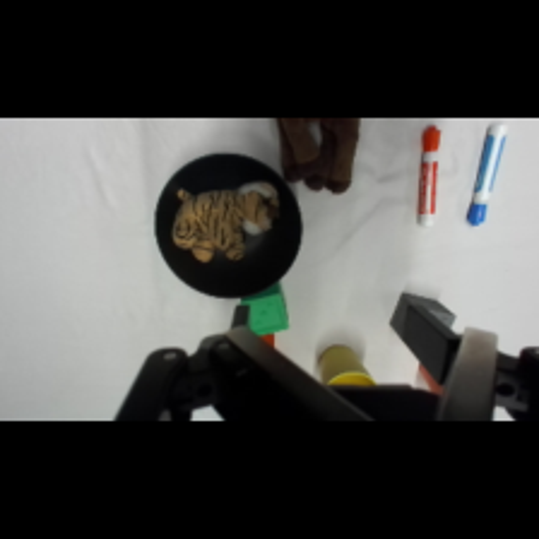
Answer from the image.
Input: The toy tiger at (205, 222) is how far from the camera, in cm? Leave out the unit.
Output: 34.2
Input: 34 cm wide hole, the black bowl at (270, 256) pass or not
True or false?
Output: True
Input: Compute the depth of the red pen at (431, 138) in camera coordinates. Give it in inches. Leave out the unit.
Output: 14.5
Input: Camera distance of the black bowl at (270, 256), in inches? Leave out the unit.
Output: 15.8
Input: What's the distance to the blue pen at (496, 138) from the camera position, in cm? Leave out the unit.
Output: 37.0
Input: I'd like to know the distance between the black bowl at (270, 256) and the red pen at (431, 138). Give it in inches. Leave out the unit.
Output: 10.0
